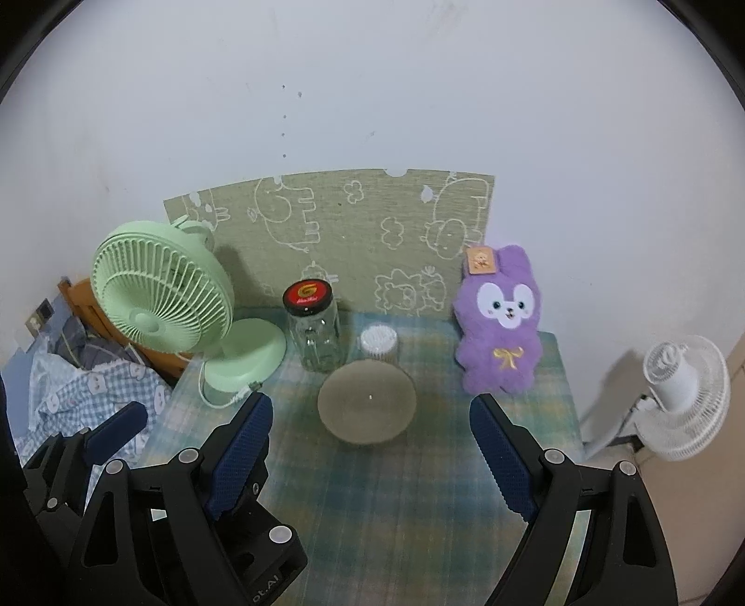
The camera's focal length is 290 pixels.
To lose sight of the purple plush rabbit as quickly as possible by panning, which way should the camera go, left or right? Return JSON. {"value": "left"}
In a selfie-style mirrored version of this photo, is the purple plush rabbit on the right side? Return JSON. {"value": "no"}
